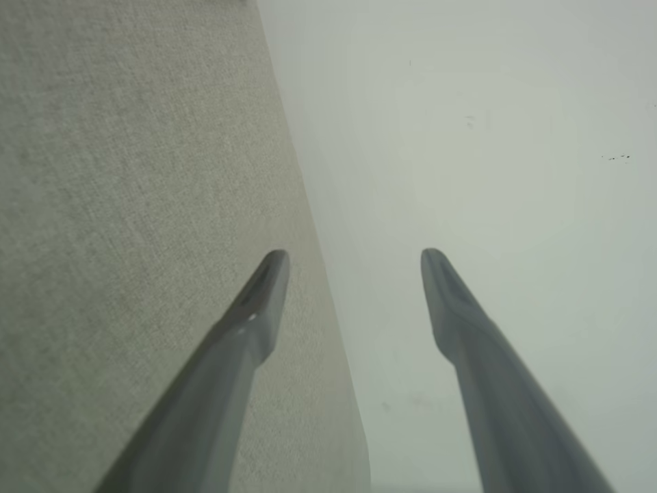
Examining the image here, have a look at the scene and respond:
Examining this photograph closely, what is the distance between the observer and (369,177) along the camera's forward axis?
2.032ft

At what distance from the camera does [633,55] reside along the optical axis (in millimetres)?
440

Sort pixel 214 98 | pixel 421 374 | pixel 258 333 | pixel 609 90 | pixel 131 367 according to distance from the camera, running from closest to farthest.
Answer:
pixel 258 333 → pixel 131 367 → pixel 214 98 → pixel 609 90 → pixel 421 374

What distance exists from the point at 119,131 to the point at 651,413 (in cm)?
123.6

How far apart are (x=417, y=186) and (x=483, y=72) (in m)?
0.22

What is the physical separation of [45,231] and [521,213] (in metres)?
0.66

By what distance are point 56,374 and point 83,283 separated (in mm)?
34

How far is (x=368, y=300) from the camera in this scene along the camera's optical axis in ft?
2.48

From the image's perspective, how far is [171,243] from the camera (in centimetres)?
18.4

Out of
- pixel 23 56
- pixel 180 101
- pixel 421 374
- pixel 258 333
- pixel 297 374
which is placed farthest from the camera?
pixel 421 374

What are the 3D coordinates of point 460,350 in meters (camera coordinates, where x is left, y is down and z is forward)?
(-0.030, 0.024, 0.073)

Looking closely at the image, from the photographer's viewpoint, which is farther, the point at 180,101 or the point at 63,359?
the point at 180,101

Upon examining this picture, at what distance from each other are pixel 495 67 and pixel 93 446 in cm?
62.2

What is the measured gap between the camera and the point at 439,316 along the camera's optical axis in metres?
0.08

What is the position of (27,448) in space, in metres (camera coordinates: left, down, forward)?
(0.103, 0.069, 0.120)

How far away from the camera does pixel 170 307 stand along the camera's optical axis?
17.9cm

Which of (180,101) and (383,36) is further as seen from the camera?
(383,36)

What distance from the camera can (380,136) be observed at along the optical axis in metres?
0.58

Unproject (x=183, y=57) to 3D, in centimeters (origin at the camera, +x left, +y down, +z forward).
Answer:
(8.7, -11.4, 20.5)

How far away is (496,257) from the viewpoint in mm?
646

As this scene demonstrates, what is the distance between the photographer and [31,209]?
0.12 meters

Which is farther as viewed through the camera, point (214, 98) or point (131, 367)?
point (214, 98)

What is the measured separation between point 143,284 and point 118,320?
0.02 metres
